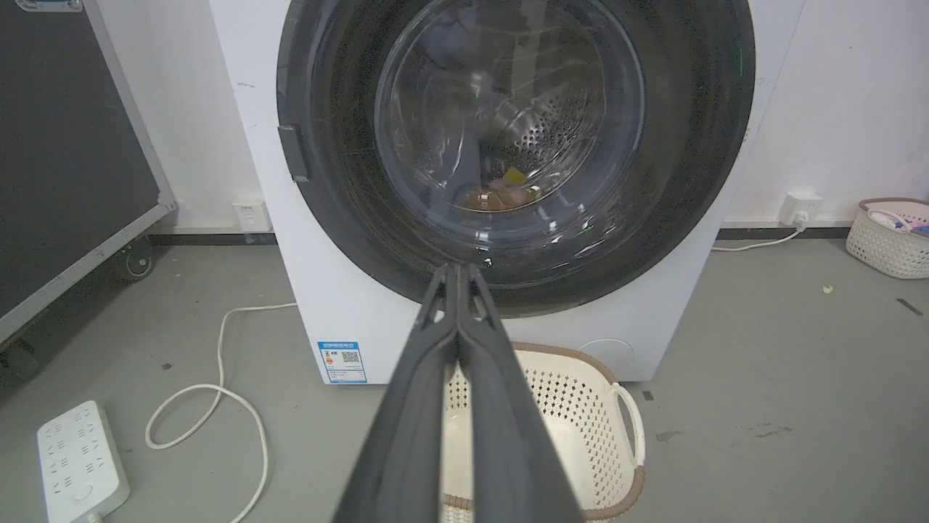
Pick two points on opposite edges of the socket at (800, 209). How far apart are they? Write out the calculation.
True size ≈ 10.8 cm
Endpoints: (793, 226), (808, 192)
Size in the image = √((808 − 793)² + (226 − 192)²) = 37 px
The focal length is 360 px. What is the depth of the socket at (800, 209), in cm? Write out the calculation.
Depth = focal length × true size ÷ size in the image = 360 × 10.8 ÷ 37 = 105.1 cm
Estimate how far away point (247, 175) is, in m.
1.032
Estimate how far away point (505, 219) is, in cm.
50.6
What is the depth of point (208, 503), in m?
0.518
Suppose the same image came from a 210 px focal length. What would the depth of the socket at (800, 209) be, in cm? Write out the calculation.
Depth = focal length × true size ÷ size in the image = 210 × 10.8 ÷ 37 = 61.3 cm
